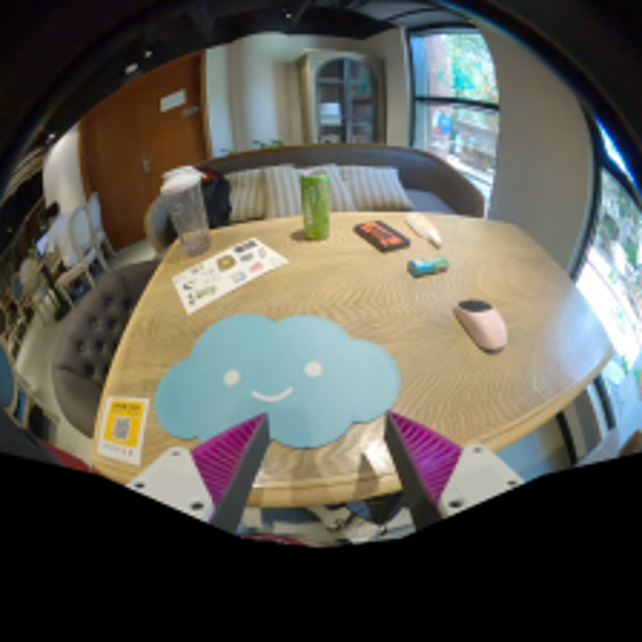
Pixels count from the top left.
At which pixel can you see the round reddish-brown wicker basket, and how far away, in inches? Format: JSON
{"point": null, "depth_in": null}
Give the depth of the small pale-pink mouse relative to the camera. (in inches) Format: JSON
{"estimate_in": 12.6}
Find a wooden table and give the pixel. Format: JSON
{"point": [431, 345]}
